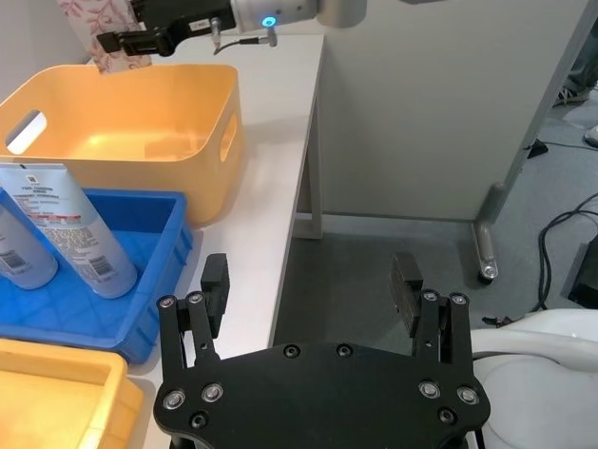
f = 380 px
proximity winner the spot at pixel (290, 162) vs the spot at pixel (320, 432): The spot at pixel (320, 432).
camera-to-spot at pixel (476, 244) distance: 122.2 cm.
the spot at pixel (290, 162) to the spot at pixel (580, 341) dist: 63.8 cm.
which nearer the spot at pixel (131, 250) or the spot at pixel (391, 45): The spot at pixel (131, 250).
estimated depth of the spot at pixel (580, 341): 69.4 cm.
